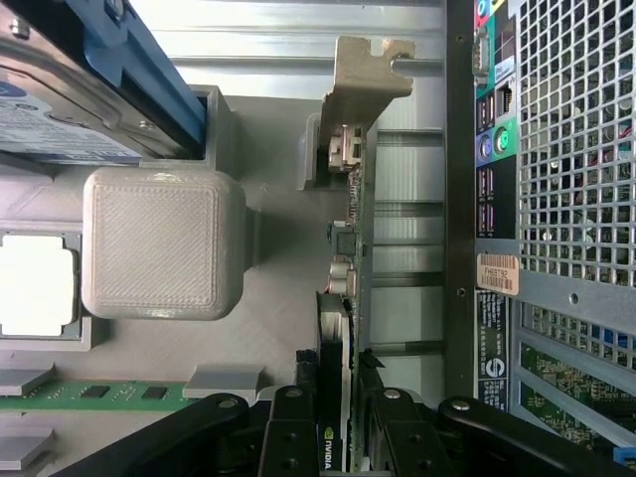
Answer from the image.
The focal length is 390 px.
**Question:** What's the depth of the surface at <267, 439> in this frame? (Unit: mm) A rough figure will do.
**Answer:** 81 mm

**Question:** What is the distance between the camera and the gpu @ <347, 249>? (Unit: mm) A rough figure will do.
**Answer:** 150 mm

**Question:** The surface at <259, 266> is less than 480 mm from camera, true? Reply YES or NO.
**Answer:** YES

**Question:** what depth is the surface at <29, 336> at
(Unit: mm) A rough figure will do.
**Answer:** 193 mm

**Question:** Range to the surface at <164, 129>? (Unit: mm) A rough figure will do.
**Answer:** 133 mm

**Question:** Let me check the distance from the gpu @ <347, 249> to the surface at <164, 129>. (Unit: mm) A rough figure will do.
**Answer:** 78 mm

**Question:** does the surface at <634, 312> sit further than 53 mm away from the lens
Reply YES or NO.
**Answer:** YES

